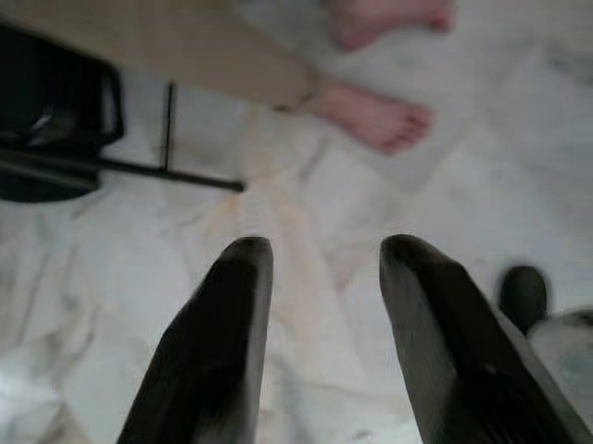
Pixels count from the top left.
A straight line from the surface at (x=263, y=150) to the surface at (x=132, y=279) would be 44.4 centimeters long.
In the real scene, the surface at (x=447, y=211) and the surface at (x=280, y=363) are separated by 42.6 centimeters, point to point.
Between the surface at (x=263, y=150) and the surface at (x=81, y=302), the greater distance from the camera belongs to the surface at (x=81, y=302).
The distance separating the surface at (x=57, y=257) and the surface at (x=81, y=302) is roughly 14.3 centimeters.
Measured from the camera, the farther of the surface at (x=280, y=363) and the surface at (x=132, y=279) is the surface at (x=132, y=279).
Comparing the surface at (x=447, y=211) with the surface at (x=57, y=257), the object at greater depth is the surface at (x=57, y=257).
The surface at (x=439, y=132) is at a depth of 64.5 centimeters.
